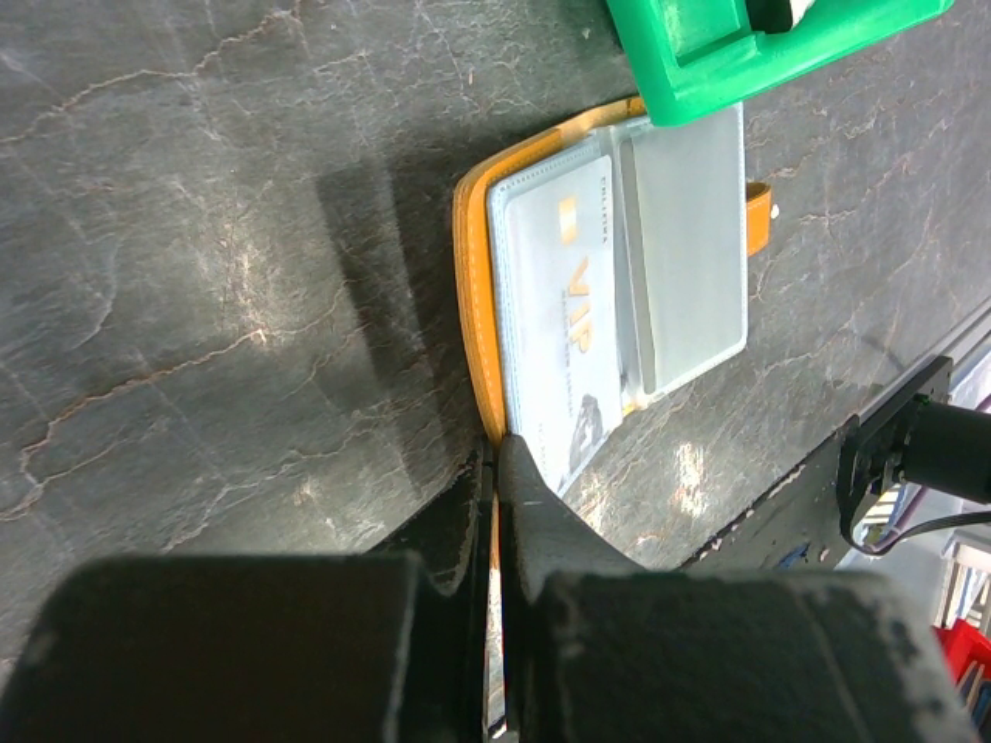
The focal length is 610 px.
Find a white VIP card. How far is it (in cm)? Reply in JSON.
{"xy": [552, 246], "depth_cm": 14.8}
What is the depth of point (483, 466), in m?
0.122
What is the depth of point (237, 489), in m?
0.134
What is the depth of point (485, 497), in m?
0.104
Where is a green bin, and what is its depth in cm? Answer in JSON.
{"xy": [697, 54], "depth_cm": 14.3}
